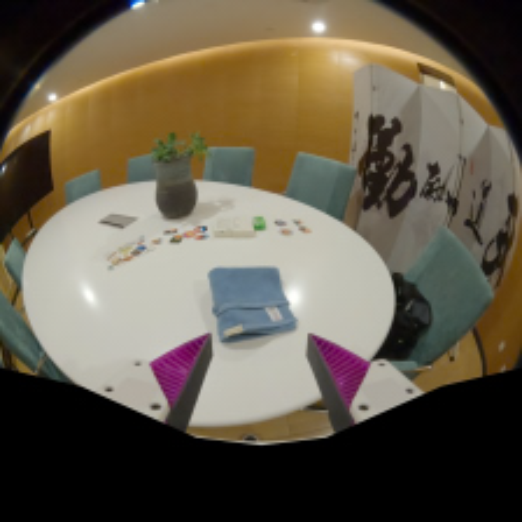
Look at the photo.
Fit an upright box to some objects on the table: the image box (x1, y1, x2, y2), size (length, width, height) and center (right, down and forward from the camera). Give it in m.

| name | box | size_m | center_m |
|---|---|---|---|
| folded blue towel | [207, 268, 296, 343] | [0.177, 0.170, 0.066] | [-0.024, 0.096, 0.472] |

